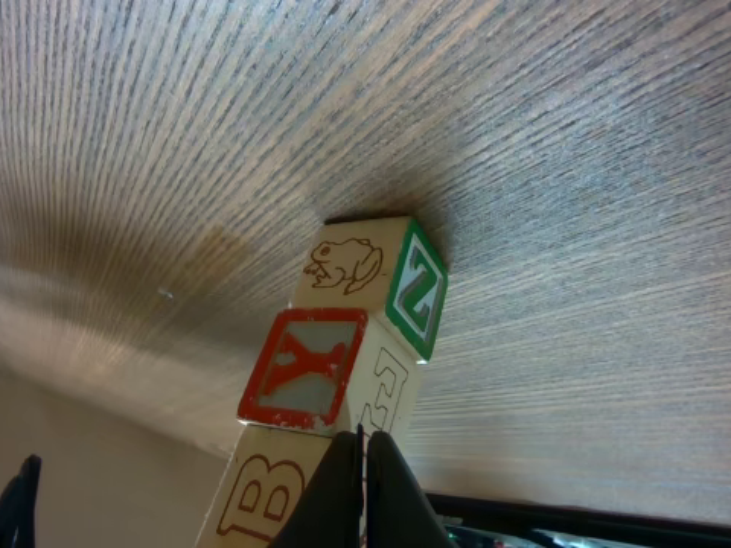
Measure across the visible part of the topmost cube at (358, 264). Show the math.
Real span ≈ 4.0 cm
Edges: (313, 246), (442, 300)
Span in pixels = sqrt((442 - 313)^2 + (300 - 246)^2) = 140 px
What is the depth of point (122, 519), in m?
0.778
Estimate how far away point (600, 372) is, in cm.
17.7
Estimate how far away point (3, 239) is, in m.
0.240
